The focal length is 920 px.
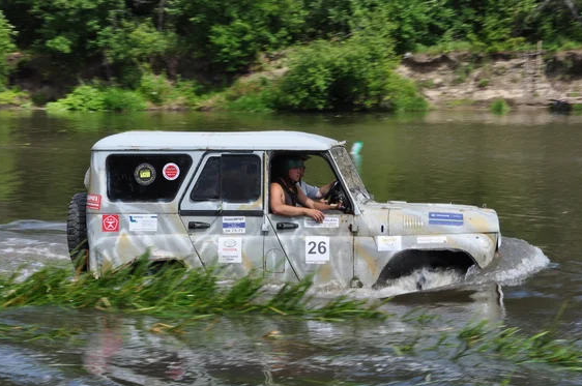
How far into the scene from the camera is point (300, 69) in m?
38.4

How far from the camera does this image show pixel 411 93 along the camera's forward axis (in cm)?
3877

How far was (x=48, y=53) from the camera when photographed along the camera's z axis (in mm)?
45455

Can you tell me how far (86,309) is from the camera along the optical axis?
7.50m

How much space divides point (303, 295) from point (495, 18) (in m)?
36.3

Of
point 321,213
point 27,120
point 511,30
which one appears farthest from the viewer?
point 511,30

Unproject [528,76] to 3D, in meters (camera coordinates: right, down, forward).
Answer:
(10.11, -4.98, 39.08)

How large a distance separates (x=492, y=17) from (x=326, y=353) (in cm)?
3779

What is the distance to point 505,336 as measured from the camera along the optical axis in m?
6.91

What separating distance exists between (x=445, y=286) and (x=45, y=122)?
26.7 meters

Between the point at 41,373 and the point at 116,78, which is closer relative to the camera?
the point at 41,373

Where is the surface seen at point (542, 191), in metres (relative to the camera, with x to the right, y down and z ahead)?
(4.63, -0.02, 16.97)

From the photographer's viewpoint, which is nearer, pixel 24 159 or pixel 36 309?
pixel 36 309

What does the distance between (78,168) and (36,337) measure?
1447 cm

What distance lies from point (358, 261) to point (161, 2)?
1601 inches

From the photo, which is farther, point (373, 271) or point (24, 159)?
point (24, 159)

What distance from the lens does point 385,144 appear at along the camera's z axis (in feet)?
82.8

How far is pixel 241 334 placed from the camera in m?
7.12

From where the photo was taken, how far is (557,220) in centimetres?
1399

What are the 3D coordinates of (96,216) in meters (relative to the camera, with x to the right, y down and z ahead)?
(-1.87, 0.23, 8.84)

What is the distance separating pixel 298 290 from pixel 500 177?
1123 centimetres

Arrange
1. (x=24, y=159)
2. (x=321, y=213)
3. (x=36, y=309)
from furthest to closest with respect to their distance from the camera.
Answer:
(x=24, y=159), (x=321, y=213), (x=36, y=309)

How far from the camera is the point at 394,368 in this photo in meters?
6.32
